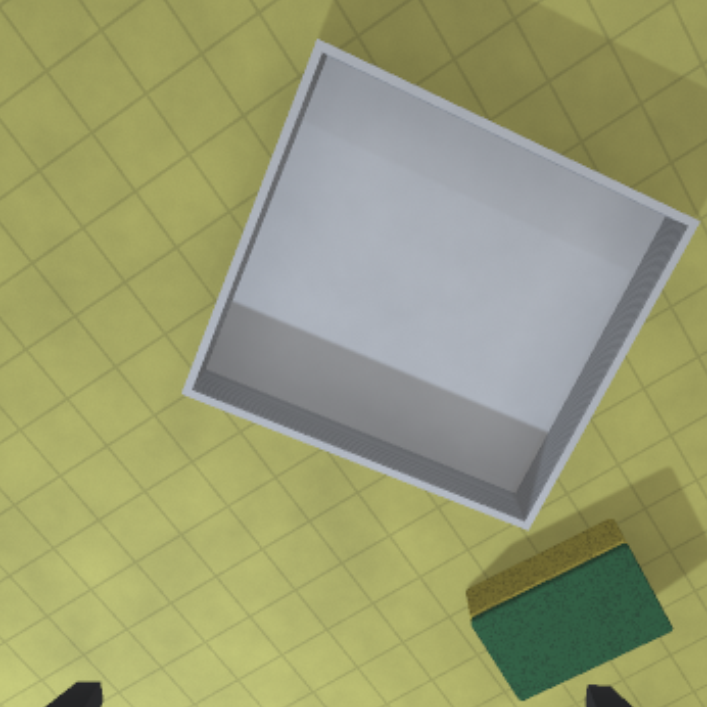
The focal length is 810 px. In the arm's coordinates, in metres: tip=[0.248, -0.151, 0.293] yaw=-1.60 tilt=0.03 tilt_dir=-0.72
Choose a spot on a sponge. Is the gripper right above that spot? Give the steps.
Sponge: pixel (567, 609)
Going straight down, the gripper lands at: (370, 307)
Error right in the image ≈ 0.123 m
Error up in the image ≈ -0.185 m
Image right, in the arm's axes = (cos(yaw), sin(yaw)) = (cos(-1.60), sin(-1.60)) = (-0.029, -1.000)
Image up, in the arm's axes = (-sin(yaw), cos(yaw)) = (1.000, -0.029)
Move = error right · image right + error up · image up = 0.123 · (-0.029, -1.000) + (-0.185) · (1.000, -0.029) = (-0.189, -0.118) m
Goal = tip + move = (0.248, -0.151) + (-0.189, -0.118) = (0.059, -0.269) m
Length of the move = √((-0.189)² + (-0.118)²) = 0.223 m
Lined up (within 0.02 m)? 0.223 ≥ 0.02, so no
